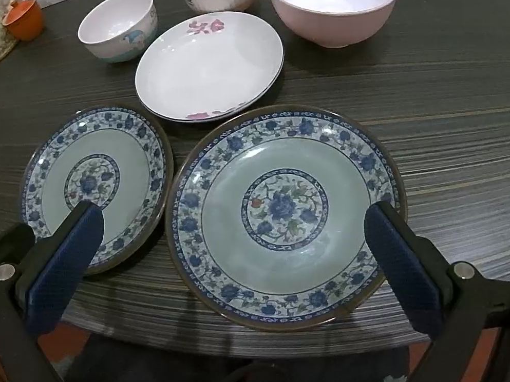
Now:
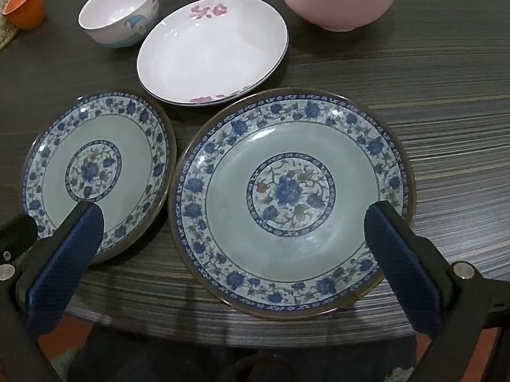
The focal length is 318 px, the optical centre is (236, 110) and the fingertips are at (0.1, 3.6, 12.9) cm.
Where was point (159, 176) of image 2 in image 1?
[157, 190]
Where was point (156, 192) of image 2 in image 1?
[153, 206]
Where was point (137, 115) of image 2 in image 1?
[135, 130]
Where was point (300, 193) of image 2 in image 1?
[294, 208]
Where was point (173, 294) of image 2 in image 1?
[170, 305]
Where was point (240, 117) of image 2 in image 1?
[235, 133]
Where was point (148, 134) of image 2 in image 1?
[146, 149]
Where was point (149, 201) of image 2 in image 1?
[146, 215]
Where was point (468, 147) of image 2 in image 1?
[461, 161]
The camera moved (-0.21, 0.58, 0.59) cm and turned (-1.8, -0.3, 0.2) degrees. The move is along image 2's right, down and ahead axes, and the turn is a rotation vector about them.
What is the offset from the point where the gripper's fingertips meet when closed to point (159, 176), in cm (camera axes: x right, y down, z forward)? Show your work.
In image 1: (157, 190)
Lens distortion: small
With the camera's turn undone = (157, 190) rotated by (1.8, 0.3, -0.2) degrees = (160, 180)
Parallax in y = 180 - 176 = 4 px, too small to triangulate
Depth ≈ 27.3 cm
Right of the camera ≈ -6.8 cm
Down from the camera ≈ 5.8 cm
From the fingertips = (right, down, depth) - fingertips = (-6.8, 5.8, 27.3) - (0.1, 3.6, 12.9) = (-6.9, 2.2, 14.4) cm
Between the fingers? no
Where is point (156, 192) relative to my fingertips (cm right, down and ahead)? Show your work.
In image 1: (153, 206)
Lens distortion: small
With the camera's turn undone = (153, 206) rotated by (1.8, 0.3, -0.2) degrees = (156, 195)
Parallax in y = 195 - 192 = 3 px, too small to triangulate
Depth ≈ 26.4 cm
Right of the camera ≈ -6.9 cm
Down from the camera ≈ 7.1 cm
From the fingertips = (right, down, depth) - fingertips = (-6.9, 7.1, 26.4) - (0.1, 3.6, 12.9) = (-7.0, 3.5, 13.5) cm
Between the fingers? no
